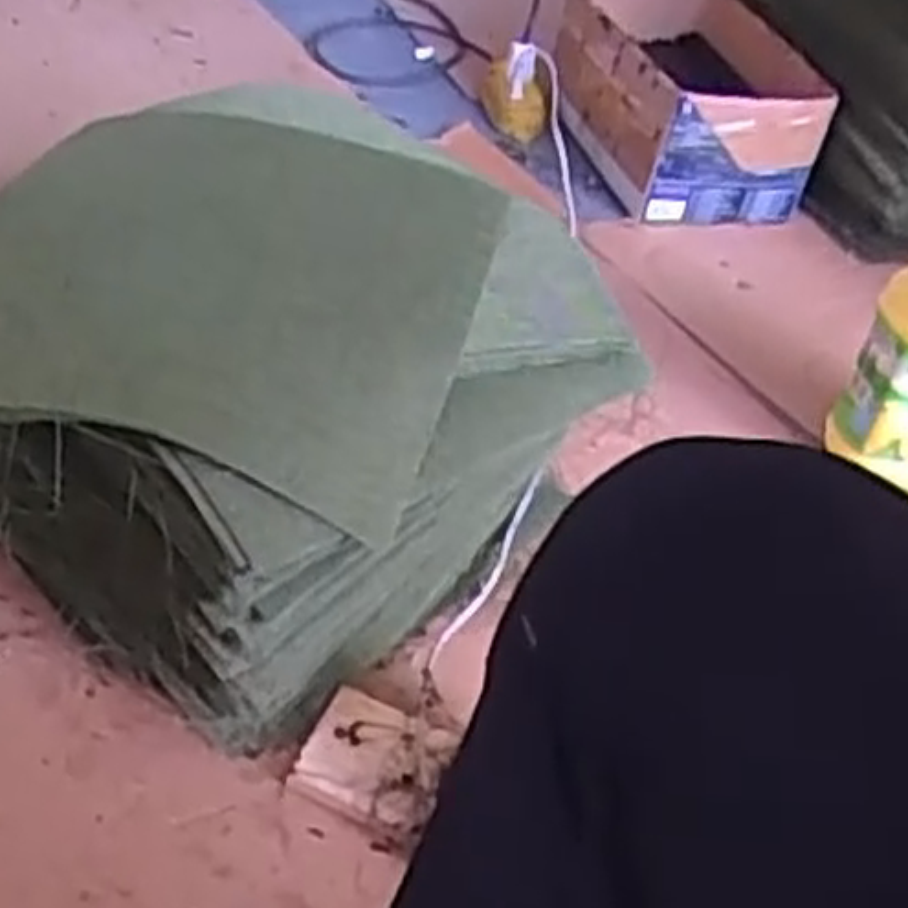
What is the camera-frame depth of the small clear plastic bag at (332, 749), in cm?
84.6
